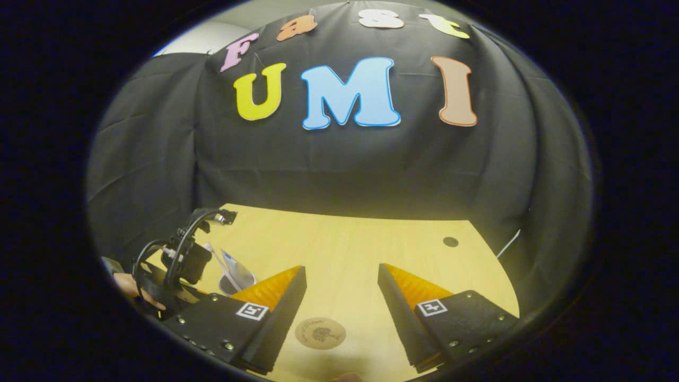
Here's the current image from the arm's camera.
If you measured straight from the surface at (318, 230) to the surface at (270, 109) with a ruler, what would you get, in centimeters? Tell me briefly.
About 57.9 centimeters apart.

If you measured straight from the surface at (339, 126) to the surface at (446, 244) with a ruler, what would you get, in centimeters? Tell me briefly.
About 54.0 centimeters apart.

If you measured straight from the surface at (264, 135) to the surface at (247, 301) with a ruler, what would you get, in centimeters? Tell me briefly.
About 70.5 centimeters apart.

Which is closer to the camera if you compare the surface at (318, 230) and the surface at (446, 244)? Answer in a sentence.
That would be the surface at (446, 244).

Where along the depth axis is the surface at (270, 109), counting from the camera, in centimeters? Tell me briefly.
Roughly 57.6 centimeters from the viewpoint.

Is the surface at (366, 88) more distant from the camera than 20 centimeters?
yes

which is deeper the surface at (339, 126) or the surface at (264, 135)
Answer in a sentence.
The surface at (264, 135) is more distant.

Report the depth value at the surface at (247, 301). In centimeters, please. Tell me briefly.
7.4 centimeters or so.

